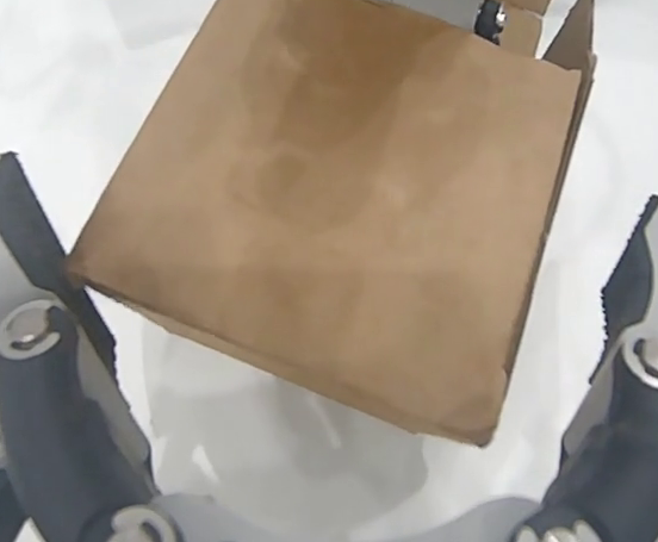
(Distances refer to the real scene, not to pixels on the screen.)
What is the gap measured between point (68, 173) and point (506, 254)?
5.99 inches

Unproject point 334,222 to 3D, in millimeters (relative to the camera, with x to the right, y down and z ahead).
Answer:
(1, -9, 104)

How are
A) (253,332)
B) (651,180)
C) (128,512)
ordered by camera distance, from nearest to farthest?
1. (128,512)
2. (253,332)
3. (651,180)

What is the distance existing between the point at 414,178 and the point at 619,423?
0.171ft

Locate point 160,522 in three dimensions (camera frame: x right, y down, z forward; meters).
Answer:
(-0.018, 0.027, 0.066)

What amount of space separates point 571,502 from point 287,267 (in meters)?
0.055

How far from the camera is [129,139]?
0.640 ft

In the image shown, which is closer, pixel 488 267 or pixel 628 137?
pixel 488 267

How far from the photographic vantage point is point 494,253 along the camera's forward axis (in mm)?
103

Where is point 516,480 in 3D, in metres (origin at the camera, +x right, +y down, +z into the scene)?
(0.054, 0.060, 0.173)

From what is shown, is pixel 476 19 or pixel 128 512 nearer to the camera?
pixel 128 512

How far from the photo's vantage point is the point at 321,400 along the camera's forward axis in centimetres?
17.7

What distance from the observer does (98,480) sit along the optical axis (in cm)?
7.2

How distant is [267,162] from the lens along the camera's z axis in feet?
0.348

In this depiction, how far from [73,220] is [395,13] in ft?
0.420

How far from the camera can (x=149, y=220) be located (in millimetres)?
103

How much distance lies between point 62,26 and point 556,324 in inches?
8.09

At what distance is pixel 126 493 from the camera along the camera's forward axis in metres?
0.073

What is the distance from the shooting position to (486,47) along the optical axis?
112 mm

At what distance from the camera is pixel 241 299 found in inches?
3.95

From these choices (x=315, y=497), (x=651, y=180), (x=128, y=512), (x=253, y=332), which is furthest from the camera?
(x=651, y=180)

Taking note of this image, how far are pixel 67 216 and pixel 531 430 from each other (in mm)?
160
